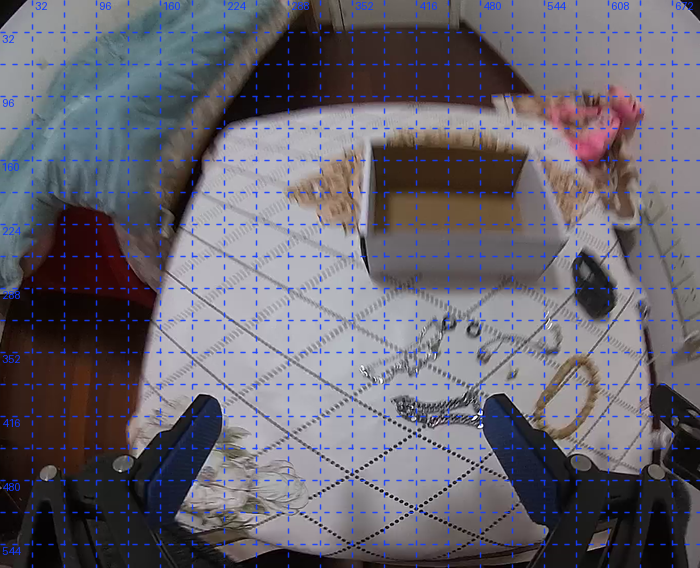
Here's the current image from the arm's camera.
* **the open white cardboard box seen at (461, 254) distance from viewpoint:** 10.2 inches
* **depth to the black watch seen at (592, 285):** 9.5 inches
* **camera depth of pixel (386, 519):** 8.1 inches
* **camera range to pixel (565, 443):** 8.2 inches
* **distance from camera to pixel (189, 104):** 20.4 inches
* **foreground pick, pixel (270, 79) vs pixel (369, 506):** pixel (369, 506)
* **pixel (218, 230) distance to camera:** 14.2 inches
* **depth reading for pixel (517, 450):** 3.1 inches
